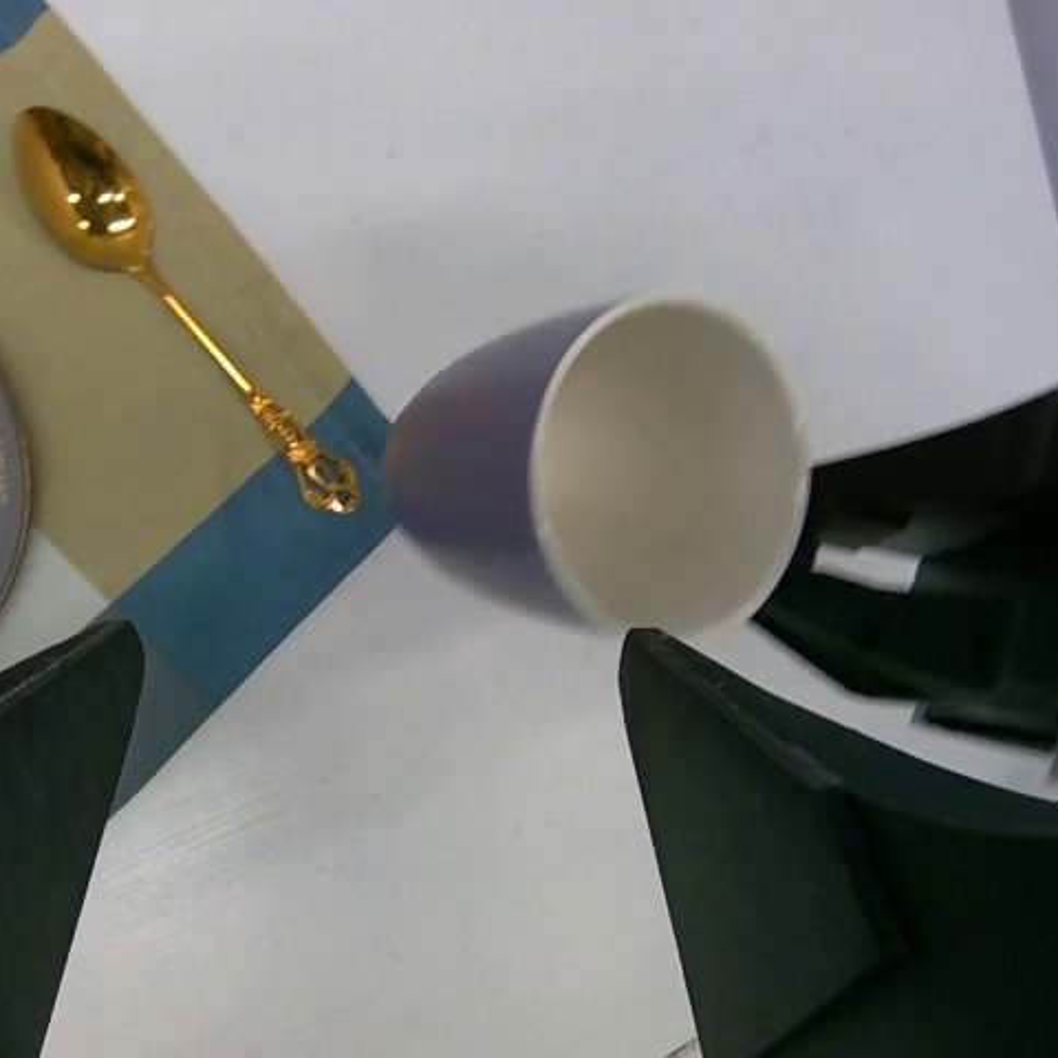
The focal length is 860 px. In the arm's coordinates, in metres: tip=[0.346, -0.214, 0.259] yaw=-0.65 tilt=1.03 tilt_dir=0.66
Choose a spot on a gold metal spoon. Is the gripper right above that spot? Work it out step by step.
Gold metal spoon: pixel (91, 203)
Where the gripper would land: (185, 628)
Gap right in the picture ≈ -0.045 m
Gap up in the picture ≈ 0.165 m
Picture right, in the arm's axes = (cos(yaw), sin(yaw)) = (cos(-0.65), sin(-0.65)) = (0.796, -0.605)
Picture up, in the arm's axes = (-sin(yaw), cos(yaw)) = (0.605, 0.796)
Move = gap right × picture right + gap up × picture up = -0.045 × (0.796, -0.605) + 0.165 × (0.605, 0.796) = (0.064, 0.159) m
Target = tip + move = (0.346, -0.214) + (0.064, 0.159) = (0.410, -0.055) m
Length of the move = √(0.064² + 0.159²) = 0.171 m
Lined up (within 0.02 m)? 0.171 ≥ 0.02, so no
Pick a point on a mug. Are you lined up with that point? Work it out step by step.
Mug: pixel (605, 468)
Where the gripper would land: (185, 628)
Gap right in the picture ≈ 0.097 m
Gap up in the picture ≈ 0.049 m
Picture right, in the arm's axes = (cos(yaw), sin(yaw)) = (cos(-0.65), sin(-0.65)) = (0.796, -0.605)
Picture up, in the arm's axes = (-sin(yaw), cos(yaw)) = (0.605, 0.796)
Move = gap right × picture right + gap up × picture up = 0.097 × (0.796, -0.605) + 0.049 × (0.605, 0.796) = (0.107, -0.020) m
Target = tip + move = (0.346, -0.214) + (0.107, -0.020) = (0.453, -0.234) m
Length of the move = √(0.107² + (-0.020)²) = 0.109 m
Lined up (within 0.02 m)? 0.109 ≥ 0.02, so no
